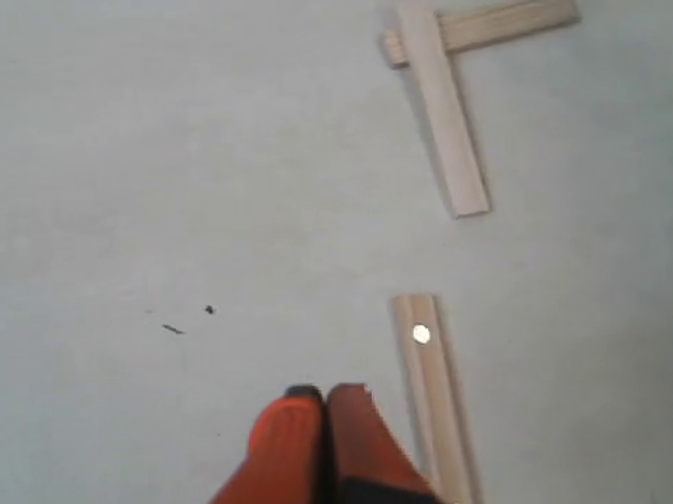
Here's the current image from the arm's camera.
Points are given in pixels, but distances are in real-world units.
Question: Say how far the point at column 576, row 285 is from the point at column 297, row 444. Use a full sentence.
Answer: As the crow flies, the point at column 576, row 285 to the point at column 297, row 444 is 27.5 cm.

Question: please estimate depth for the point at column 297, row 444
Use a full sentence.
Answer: The estimated depth of the point at column 297, row 444 from the camera is 9.3 cm.

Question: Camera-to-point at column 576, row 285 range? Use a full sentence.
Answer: The distance from the camera to the point at column 576, row 285 is 34.0 cm.

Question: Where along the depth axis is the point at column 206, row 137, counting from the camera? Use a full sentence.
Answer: The distance between the camera and the point at column 206, row 137 comes out to 32.5 cm.

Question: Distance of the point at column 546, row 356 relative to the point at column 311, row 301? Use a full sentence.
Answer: Between the point at column 311, row 301 and the point at column 546, row 356, the distance is 11.3 cm.

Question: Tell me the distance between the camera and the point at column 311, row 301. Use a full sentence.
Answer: In camera coordinates, the point at column 311, row 301 has a depth of 31.3 cm.

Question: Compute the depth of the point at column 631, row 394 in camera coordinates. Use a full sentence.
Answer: The depth of the point at column 631, row 394 is 32.9 cm.

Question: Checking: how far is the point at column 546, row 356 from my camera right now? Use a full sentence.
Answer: The point at column 546, row 356 appears at a camera distance of 32.6 cm.

